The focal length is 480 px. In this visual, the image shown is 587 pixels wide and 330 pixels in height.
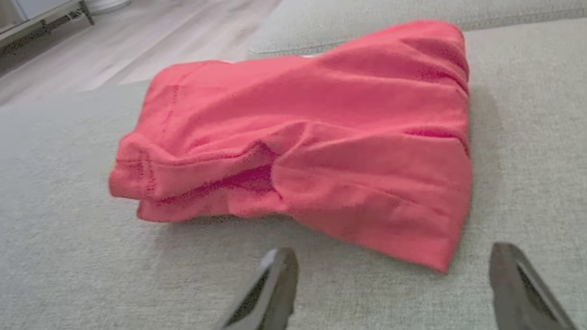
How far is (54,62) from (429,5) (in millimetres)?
2395

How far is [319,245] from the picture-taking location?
0.685 ft

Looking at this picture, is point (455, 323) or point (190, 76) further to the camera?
point (190, 76)

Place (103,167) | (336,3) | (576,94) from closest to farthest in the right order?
(576,94) → (103,167) → (336,3)

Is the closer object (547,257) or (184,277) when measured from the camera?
(547,257)

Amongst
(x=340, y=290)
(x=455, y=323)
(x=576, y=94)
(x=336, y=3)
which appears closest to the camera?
(x=455, y=323)

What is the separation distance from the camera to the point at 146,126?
259 millimetres

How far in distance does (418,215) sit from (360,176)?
2.7 cm

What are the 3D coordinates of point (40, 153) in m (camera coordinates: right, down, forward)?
(-0.182, -0.006, 0.390)

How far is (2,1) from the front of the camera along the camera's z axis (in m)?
2.691

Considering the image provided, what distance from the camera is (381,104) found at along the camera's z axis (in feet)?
0.721

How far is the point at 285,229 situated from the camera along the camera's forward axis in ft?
0.735

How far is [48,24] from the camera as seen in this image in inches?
131.49

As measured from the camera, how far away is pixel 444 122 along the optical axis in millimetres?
208

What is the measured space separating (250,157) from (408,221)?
0.214 ft

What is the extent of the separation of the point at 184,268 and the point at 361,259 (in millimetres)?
83

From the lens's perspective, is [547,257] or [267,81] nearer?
[547,257]

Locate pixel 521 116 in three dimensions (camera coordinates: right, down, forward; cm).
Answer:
(12.4, -2.7, 24.7)

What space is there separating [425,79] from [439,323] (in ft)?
0.397

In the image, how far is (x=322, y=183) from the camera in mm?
178

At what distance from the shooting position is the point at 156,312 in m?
0.209

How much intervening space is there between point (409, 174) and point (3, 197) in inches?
11.00

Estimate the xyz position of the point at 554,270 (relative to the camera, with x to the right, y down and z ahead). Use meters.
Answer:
(0.097, 0.039, 0.162)
